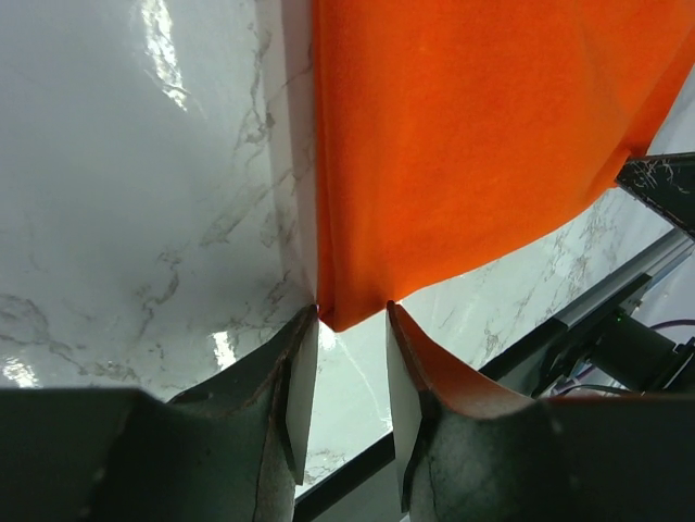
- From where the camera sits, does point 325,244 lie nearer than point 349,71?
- No
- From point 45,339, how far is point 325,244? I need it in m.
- 0.078 meters
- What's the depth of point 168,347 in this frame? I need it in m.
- 0.121 meters
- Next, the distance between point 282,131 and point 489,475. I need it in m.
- 0.090 meters
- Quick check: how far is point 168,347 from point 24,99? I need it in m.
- 0.071 meters
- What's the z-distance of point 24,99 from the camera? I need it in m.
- 0.074 meters
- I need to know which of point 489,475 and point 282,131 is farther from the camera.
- Point 282,131
